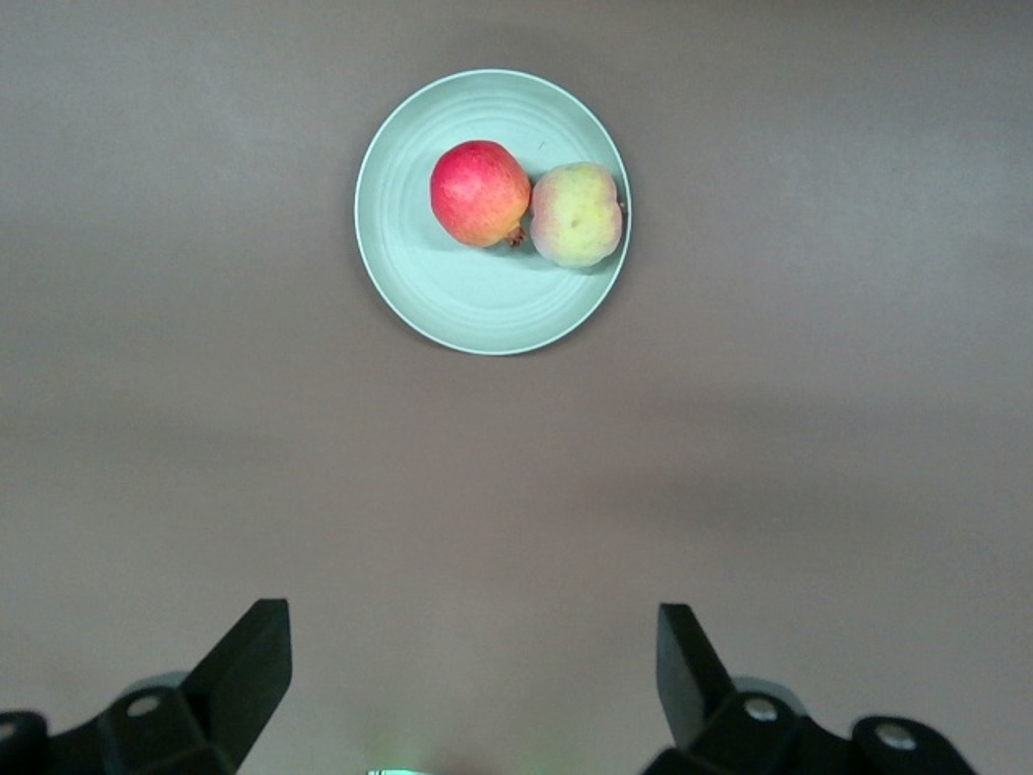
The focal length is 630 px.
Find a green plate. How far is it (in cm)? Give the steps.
Position in the image: (501, 299)
Opposite edges: (493, 70), (493, 354)
Apparent size = 354 - 70 = 284 px
True size ~ 22.9 cm
Depth = focal length * true size / apparent size = 630 * 22.9 / 284 = 50.8 cm
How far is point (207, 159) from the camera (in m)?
0.52
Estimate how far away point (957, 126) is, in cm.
51.9
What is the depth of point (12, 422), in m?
0.57
